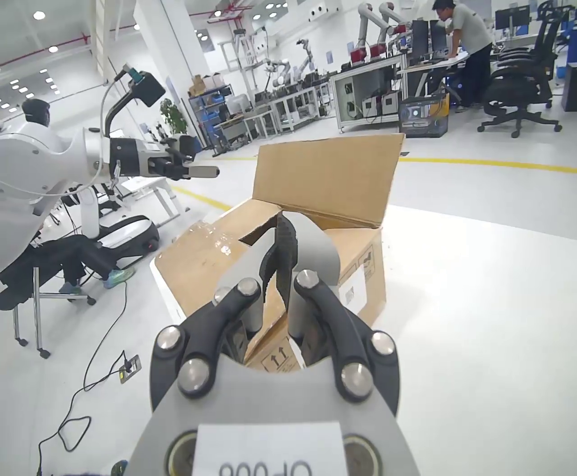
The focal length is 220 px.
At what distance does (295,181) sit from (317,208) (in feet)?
0.238

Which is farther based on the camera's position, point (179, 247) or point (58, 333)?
point (58, 333)

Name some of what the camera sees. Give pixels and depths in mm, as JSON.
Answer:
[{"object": "box", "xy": [355, 245], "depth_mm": 263}]

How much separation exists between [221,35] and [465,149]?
6670 millimetres

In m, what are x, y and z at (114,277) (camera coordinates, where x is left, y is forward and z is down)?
(1.422, 1.838, 0.404)

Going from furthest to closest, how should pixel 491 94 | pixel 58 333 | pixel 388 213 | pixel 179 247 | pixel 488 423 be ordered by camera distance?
1. pixel 491 94
2. pixel 58 333
3. pixel 388 213
4. pixel 179 247
5. pixel 488 423

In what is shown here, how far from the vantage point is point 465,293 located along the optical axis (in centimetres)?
32.6

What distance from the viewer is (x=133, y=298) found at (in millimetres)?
1645

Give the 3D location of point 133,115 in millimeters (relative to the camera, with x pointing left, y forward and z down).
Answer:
(3914, 5641, -3111)

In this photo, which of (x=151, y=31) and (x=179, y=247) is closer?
(x=179, y=247)

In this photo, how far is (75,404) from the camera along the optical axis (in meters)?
1.032

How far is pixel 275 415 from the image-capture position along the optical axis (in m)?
0.050

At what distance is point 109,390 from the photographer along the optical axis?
105.6 centimetres

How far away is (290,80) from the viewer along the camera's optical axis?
4939 millimetres

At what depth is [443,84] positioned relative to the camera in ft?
8.246

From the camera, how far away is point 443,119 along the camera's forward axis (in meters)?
2.285

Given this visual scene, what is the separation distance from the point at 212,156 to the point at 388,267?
5.770m

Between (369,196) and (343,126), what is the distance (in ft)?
12.523
